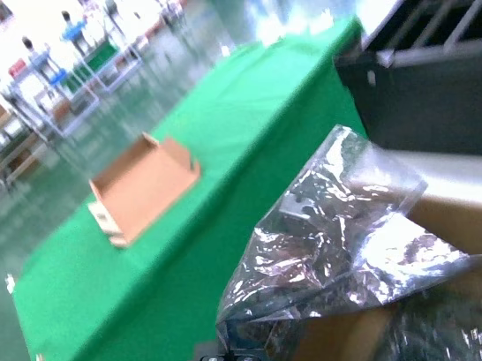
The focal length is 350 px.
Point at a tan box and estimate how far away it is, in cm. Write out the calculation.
Location: (151, 176)
Edge pixels: (98, 223), (182, 145)
Apparent size = √((182 − 98)² + (223 − 145)²) = 115 px
Actual size ≈ 29.7 cm
Distance from the camera = focal length × actual size / apparent size = 350 × 29.7 / 115 = 90.4 cm
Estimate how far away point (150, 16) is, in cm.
714.7
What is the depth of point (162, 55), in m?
6.14
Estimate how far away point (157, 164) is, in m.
0.98
